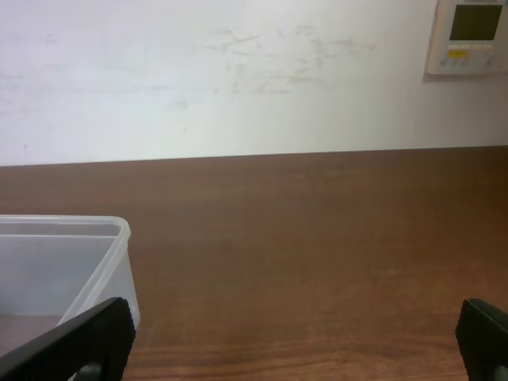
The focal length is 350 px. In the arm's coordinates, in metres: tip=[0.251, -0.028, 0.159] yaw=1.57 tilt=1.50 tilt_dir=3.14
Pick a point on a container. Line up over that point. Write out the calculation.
Container: pixel (44, 265)
Going straight down, the gripper lands: below the picture
Gap right in the picture ≈ -0.202 m
Gap up in the picture ≈ 0.149 m
Picture right, in the arm's axes = (cos(yaw), sin(yaw)) = (cos(1.57), sin(1.57)) = (0.001, 1.000)
Picture up, in the arm's axes = (-sin(yaw), cos(yaw)) = (-1.000, 0.001)
Move = gap right × picture right + gap up × picture up = -0.202 × (0.001, 1.000) + 0.149 × (-1.000, 0.001) = (-0.149, -0.202) m
Goal = tip + move = (0.251, -0.028) + (-0.149, -0.202) = (0.102, -0.230) m
Length of the move = √((-0.149)² + (-0.202)²) = 0.251 m
Lined up before the move (within 0.02 m)? 0.251 ≥ 0.02, so no
